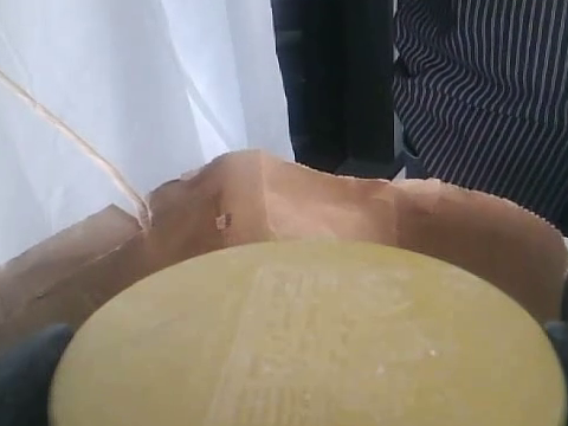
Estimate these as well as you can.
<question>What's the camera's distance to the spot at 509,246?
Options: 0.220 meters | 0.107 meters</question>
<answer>0.220 meters</answer>
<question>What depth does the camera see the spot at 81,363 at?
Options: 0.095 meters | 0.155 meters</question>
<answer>0.095 meters</answer>
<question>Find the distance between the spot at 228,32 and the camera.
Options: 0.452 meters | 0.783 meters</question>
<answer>0.783 meters</answer>
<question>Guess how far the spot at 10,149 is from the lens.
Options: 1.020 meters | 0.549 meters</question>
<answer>0.549 meters</answer>
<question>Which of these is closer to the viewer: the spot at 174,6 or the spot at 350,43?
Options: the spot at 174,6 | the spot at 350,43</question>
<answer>the spot at 174,6</answer>
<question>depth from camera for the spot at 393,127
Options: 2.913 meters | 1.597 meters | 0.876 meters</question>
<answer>2.913 meters</answer>
